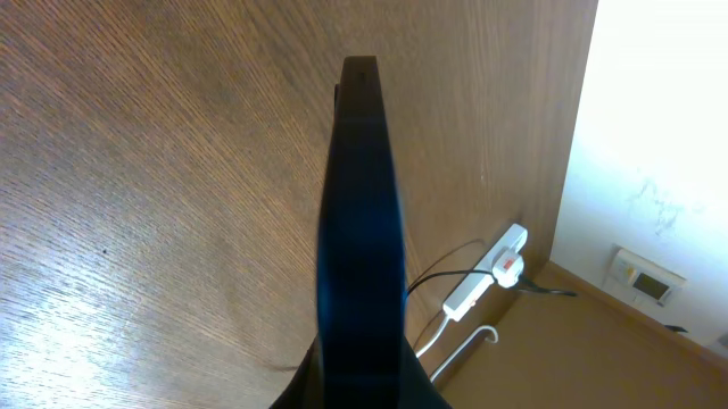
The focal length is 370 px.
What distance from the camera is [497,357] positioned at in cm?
95.2

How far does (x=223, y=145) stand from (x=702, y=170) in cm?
65.7

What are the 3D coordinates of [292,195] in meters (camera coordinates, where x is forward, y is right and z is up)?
(0.287, -0.056, 0.007)

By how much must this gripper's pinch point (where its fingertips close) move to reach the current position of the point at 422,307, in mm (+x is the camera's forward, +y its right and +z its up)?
(479, 91, -125)

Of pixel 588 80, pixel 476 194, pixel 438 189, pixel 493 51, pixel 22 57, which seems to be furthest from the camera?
pixel 588 80

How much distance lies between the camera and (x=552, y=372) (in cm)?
90.1

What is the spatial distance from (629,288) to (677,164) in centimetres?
41.7

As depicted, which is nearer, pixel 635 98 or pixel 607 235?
pixel 635 98

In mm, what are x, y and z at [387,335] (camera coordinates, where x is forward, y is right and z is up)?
(60, 4, -21)

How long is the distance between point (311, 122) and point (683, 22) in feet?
1.518

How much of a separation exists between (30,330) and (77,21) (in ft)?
0.555

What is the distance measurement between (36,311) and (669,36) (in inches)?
25.86

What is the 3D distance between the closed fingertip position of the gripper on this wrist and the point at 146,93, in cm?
17.0

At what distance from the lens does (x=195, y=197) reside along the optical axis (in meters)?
0.232

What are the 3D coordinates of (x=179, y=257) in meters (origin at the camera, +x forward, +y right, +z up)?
(0.246, -0.124, -0.035)

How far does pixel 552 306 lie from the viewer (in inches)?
38.64

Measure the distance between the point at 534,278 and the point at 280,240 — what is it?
0.915 m

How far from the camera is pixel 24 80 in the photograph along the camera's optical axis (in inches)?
6.11

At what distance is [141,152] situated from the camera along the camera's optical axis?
0.654ft

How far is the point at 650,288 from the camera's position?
801 millimetres

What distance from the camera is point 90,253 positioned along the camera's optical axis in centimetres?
20.7

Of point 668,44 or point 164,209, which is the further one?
point 668,44

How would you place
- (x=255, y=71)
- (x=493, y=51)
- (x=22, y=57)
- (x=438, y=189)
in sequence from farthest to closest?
(x=438, y=189) → (x=493, y=51) → (x=255, y=71) → (x=22, y=57)

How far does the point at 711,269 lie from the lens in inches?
25.69

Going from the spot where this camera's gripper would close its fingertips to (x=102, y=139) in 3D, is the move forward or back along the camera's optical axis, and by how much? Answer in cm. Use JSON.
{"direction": "forward", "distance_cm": 8.9}

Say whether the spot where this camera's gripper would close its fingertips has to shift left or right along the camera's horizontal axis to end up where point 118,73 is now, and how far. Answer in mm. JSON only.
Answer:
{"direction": "left", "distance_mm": 117}

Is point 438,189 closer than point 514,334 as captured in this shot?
Yes
